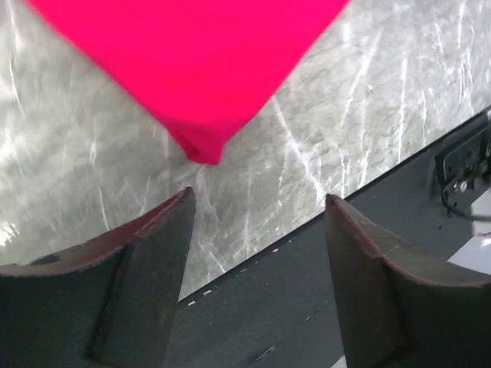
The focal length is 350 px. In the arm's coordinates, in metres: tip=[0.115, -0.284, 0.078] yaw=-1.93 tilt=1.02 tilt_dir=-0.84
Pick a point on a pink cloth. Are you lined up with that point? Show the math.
Pink cloth: at (200, 28)
Where the gripper would land, going straight down: (196, 186)
Error right in the picture ≈ -0.004 m
Error up in the picture ≈ 0.087 m
Picture right, in the arm's axes = (cos(yaw), sin(yaw)) = (cos(-1.93), sin(-1.93)) = (-0.352, -0.936)
Picture up, in the arm's axes = (-sin(yaw), cos(yaw)) = (0.936, -0.352)
Move = error right · picture right + error up · picture up = -0.004 · (-0.352, -0.936) + 0.087 · (0.936, -0.352) = (0.083, -0.027) m
Target = tip + move = (0.115, -0.284) + (0.083, -0.027) = (0.198, -0.311) m
Distance to move = √(0.083² + (-0.027)²) = 0.087 m
Lined up (within 0.02 m)? 0.087 ≥ 0.02, so no
